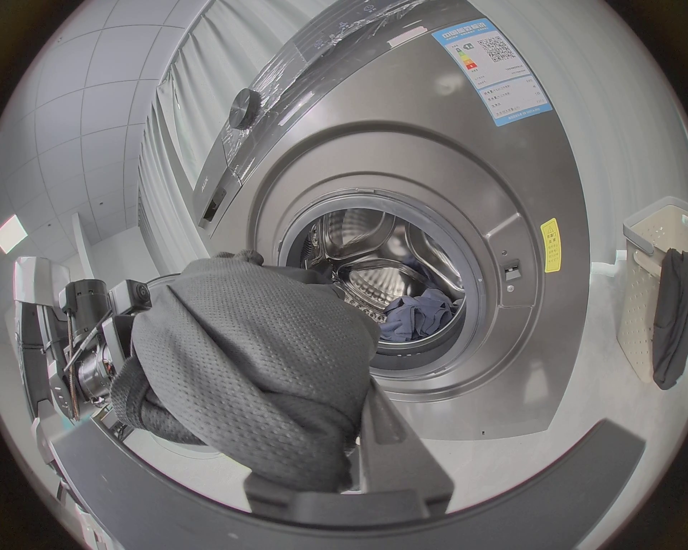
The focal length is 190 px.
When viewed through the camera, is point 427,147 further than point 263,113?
No

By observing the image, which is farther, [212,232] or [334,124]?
[212,232]

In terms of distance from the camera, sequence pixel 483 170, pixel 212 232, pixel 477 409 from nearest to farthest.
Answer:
pixel 483 170 → pixel 477 409 → pixel 212 232

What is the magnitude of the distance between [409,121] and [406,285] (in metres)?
0.470

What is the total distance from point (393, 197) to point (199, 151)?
1.538 meters

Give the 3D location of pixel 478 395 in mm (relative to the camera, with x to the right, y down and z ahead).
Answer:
(223, 201, 233)

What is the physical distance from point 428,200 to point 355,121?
4.22 inches

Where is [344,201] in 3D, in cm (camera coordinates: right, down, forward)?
(0.0, -8.3, 20.3)

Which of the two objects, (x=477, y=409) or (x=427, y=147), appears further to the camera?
(x=477, y=409)

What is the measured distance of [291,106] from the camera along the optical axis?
16.5 cm

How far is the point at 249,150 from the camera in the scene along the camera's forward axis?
214 mm

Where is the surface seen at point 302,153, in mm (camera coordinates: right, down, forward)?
(-50, -147, 199)

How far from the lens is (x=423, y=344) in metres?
0.326

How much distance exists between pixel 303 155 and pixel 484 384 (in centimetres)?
41.5

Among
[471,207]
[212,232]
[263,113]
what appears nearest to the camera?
[471,207]

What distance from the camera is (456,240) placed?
0.169 m

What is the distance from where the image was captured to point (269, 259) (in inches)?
12.45

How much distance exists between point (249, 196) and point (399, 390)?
0.442 metres

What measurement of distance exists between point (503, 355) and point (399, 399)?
22.2cm

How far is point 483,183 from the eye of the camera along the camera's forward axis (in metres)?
0.136

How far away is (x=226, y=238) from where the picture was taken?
1.098 feet

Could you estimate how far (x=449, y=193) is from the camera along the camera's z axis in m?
0.157

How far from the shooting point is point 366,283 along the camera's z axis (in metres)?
0.616
